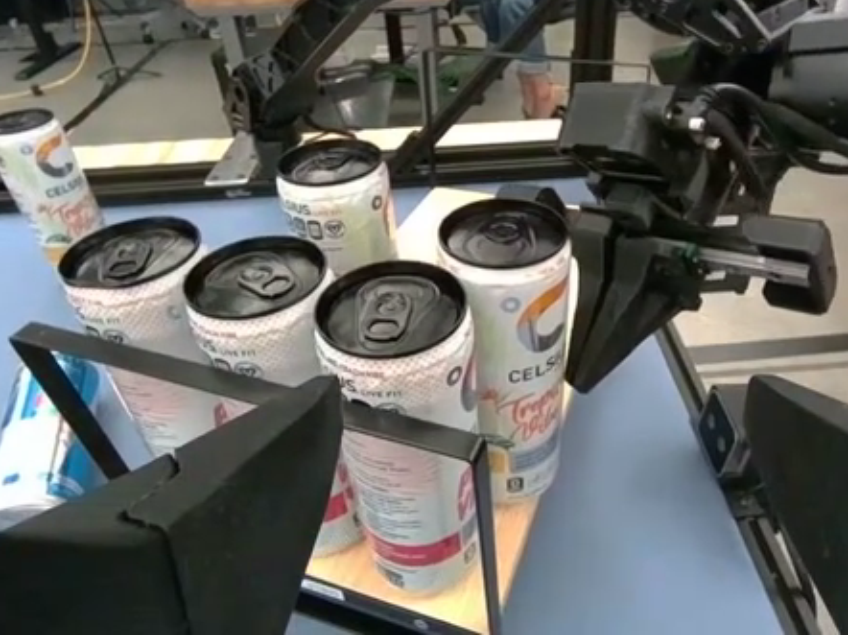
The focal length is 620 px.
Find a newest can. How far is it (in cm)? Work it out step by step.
Location: (27, 146)
Opposite edges: (12, 197), (76, 162)
Apparent size = sqrt((76 - 12)**2 + (197 - 162)**2) = 73 px
Actual size ~ 5.8 cm
Distance from the camera = focal length * actual size / apparent size = 620 * 5.8 / 73 = 49.3 cm
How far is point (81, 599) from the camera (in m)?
0.05
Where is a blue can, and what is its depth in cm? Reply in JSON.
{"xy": [41, 472], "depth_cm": 35.1}
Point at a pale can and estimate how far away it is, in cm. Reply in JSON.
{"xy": [125, 267], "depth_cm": 24.5}
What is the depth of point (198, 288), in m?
0.24
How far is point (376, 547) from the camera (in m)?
0.27
